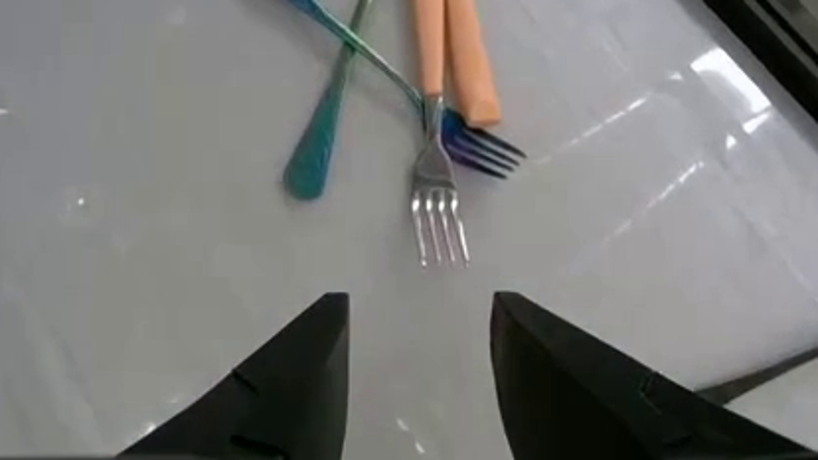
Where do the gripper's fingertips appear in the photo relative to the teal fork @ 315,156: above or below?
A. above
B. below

B

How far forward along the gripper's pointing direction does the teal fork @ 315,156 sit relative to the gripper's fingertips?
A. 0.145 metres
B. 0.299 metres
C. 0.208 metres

C

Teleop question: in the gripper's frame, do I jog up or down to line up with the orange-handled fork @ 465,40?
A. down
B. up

B

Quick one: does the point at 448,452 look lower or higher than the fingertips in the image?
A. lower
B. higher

A

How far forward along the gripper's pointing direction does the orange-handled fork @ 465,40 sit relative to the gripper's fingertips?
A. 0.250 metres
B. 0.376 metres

A

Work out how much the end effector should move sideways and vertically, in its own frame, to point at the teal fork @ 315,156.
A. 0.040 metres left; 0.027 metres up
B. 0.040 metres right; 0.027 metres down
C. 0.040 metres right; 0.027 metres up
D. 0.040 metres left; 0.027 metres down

D

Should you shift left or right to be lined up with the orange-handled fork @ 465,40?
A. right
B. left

A

